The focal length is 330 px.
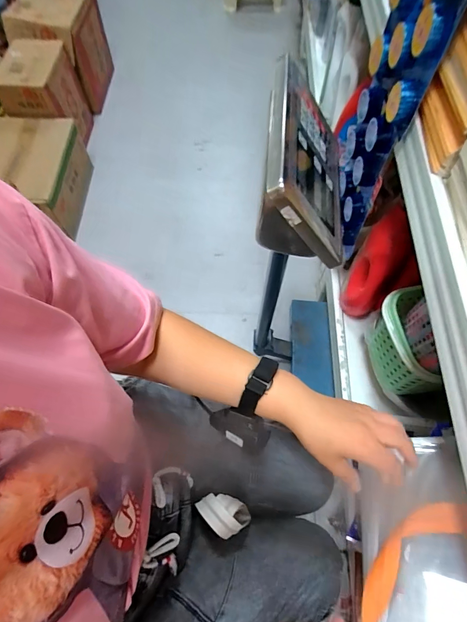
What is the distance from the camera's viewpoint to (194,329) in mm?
388

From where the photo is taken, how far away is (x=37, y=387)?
0.198m

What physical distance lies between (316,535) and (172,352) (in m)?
0.363

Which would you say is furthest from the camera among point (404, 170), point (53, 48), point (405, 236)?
point (53, 48)

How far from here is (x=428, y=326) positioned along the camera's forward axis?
52.8cm

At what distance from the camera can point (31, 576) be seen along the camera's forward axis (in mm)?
168

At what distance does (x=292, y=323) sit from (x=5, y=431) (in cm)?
90.6

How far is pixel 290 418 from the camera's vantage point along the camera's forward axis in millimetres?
348

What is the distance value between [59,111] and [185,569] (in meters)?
1.437

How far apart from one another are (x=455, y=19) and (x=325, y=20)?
1470 millimetres

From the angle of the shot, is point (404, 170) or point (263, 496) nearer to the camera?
point (263, 496)

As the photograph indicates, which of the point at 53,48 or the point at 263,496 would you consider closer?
the point at 263,496

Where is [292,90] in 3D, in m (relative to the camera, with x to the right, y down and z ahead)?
(0.070, -0.248, 0.437)

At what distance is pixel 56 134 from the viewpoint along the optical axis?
1.324 m

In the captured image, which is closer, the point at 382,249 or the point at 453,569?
the point at 453,569

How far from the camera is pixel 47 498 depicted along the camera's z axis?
7.04 inches

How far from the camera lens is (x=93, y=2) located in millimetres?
1495

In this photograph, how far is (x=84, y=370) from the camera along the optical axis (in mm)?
229

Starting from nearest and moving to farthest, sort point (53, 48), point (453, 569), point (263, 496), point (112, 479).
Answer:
point (112, 479), point (453, 569), point (263, 496), point (53, 48)

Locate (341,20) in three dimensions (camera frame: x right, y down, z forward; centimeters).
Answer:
(36.1, -92.2, 125.5)

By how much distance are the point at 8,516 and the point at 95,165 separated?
1607 millimetres

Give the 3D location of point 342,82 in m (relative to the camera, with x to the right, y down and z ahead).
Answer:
(0.355, -0.704, 1.193)

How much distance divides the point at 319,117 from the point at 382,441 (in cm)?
44.4
